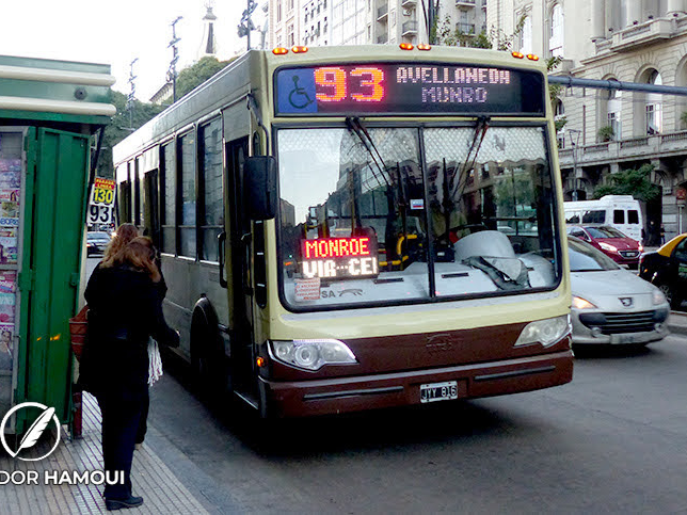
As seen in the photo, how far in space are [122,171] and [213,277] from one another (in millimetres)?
5215

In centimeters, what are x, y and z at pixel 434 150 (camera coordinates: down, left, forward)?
(-76, -65, 631)

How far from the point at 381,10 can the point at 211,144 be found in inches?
2784

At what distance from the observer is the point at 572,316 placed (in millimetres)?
10409

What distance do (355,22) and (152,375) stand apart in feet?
253

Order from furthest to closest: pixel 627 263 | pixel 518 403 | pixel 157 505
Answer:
1. pixel 627 263
2. pixel 518 403
3. pixel 157 505

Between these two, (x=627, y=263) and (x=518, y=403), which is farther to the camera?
(x=627, y=263)

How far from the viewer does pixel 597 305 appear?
10.3 m

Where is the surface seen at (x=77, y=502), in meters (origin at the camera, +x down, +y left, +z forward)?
(1.39, 1.51, 5.05)

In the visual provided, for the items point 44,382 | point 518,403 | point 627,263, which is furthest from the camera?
point 627,263

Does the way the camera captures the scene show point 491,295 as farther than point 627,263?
No

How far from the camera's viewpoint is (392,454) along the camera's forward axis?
20.8 ft

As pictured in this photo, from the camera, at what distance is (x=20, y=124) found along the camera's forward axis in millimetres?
5871

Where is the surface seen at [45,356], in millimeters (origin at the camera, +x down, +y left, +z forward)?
(661, 1985, 5928)

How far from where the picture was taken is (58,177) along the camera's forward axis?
5.85 meters

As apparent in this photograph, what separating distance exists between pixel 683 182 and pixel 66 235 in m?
45.4

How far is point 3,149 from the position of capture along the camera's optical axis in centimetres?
581

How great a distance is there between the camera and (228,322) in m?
6.99

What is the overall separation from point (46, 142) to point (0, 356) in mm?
1441

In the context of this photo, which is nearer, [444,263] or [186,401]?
[444,263]

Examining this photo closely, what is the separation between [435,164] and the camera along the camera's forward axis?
6.30 metres

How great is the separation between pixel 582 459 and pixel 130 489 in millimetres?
3057

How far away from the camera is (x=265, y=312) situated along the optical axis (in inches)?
237
